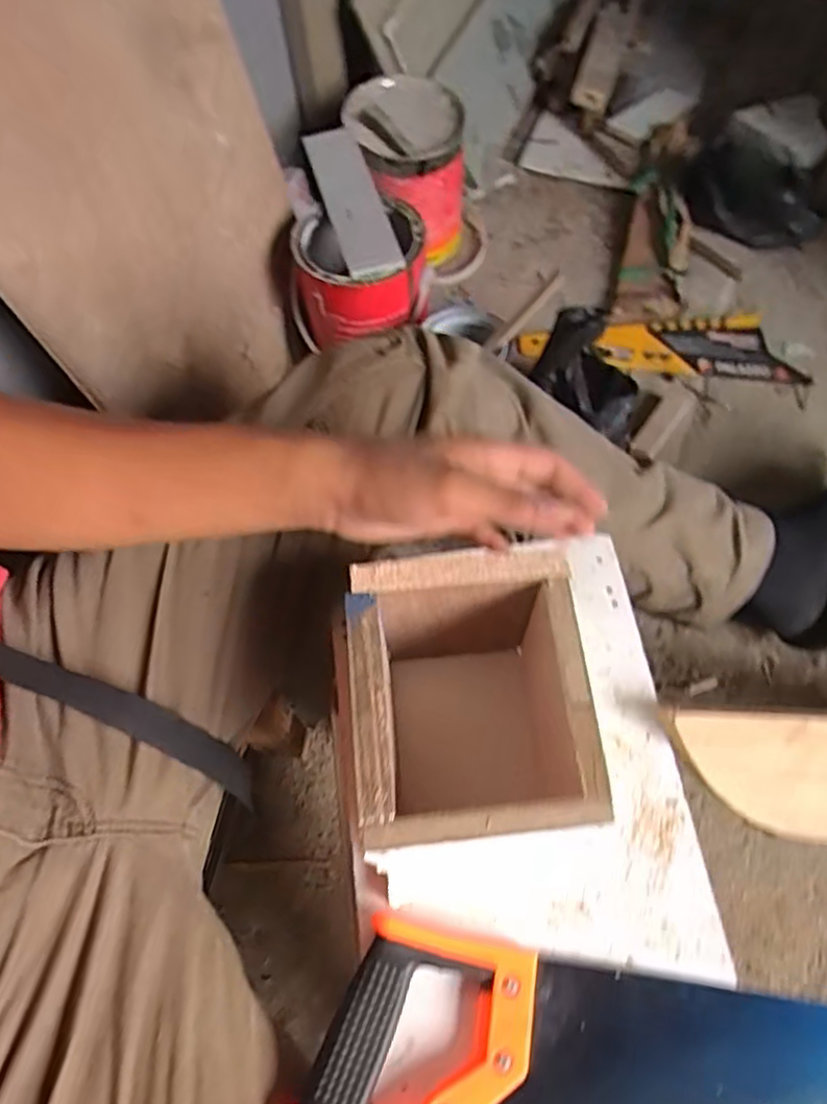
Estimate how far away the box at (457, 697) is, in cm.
39.3
